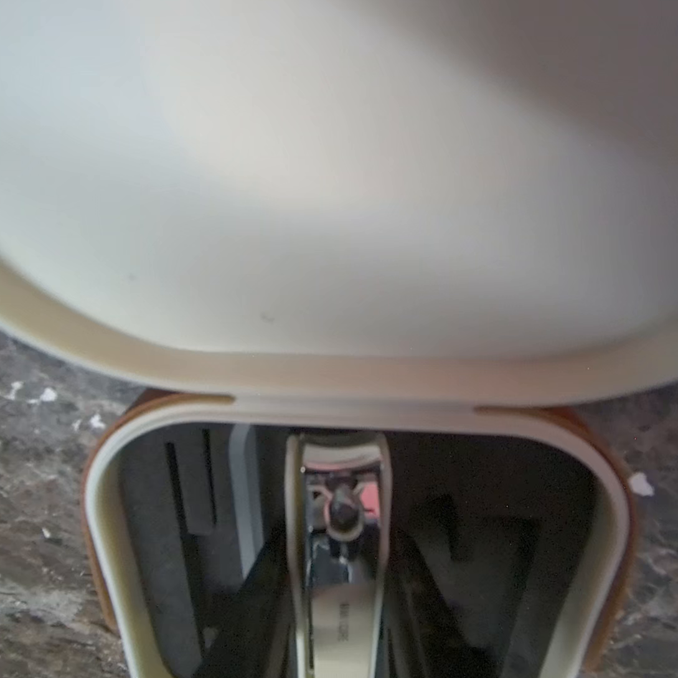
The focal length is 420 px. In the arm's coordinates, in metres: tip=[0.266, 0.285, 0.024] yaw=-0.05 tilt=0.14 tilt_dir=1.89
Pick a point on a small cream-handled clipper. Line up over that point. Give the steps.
Small cream-handled clipper: at (337, 469)
Where the gripper would land: (336, 559)
Offset right in the image ≈ 0.001 m
Offset up in the image ≈ 0.029 m
Image right, in the arm's axes = (cos(yaw), sin(yaw)) = (cos(-0.05), sin(-0.05)) = (0.999, -0.050)
Image up, in the arm's axes = (-sin(yaw), cos(yaw)) = (0.050, 0.999)
Move = offset right · image right + offset up · image up = 0.001 · (0.999, -0.050) + 0.029 · (0.050, 0.999) = (0.002, 0.029) m
Target = tip + move = (0.266, 0.285) + (0.002, 0.029) = (0.268, 0.314) m
Length of the move = √(0.002² + 0.029²) = 0.029 m
Lined up before moving (within 0.02 m)? 0.029 ≥ 0.02, so no
